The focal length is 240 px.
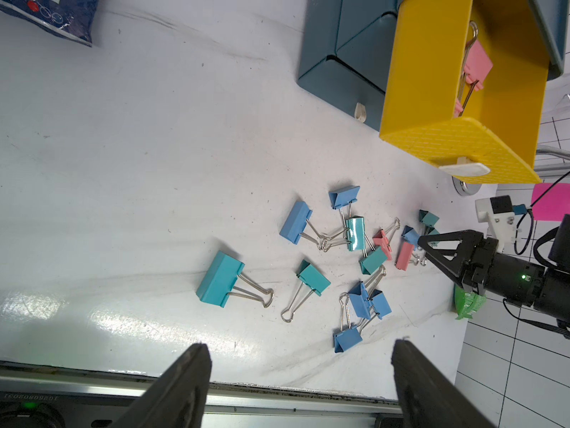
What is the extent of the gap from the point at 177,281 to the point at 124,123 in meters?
0.154

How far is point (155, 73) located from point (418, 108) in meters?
0.243

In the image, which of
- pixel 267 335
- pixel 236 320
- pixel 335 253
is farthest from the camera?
pixel 335 253

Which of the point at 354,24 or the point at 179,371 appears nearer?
the point at 179,371

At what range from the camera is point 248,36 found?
0.957ft

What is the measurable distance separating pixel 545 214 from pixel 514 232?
319 millimetres

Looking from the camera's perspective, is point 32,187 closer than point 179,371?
No

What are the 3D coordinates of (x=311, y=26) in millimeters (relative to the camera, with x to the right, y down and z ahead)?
(35, -225, 308)

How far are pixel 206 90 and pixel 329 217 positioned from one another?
0.231 metres

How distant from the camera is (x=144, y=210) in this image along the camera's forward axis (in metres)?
0.243

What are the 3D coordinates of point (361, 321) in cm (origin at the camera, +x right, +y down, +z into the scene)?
(13.7, 18.0, 42.3)

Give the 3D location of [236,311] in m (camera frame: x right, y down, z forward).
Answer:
(-0.059, 0.113, 0.299)

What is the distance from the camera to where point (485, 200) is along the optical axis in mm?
350

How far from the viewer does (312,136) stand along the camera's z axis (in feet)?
1.142

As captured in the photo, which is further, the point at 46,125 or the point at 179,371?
the point at 46,125

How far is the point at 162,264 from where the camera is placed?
0.253m

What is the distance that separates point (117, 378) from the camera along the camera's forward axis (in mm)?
239

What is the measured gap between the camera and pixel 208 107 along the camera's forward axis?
0.270 meters

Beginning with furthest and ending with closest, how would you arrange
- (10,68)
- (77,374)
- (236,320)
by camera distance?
1. (236,320)
2. (77,374)
3. (10,68)

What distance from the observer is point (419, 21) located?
0.588ft

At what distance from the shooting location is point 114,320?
9.22 inches

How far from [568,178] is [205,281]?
1.048m

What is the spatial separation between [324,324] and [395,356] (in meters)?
0.316
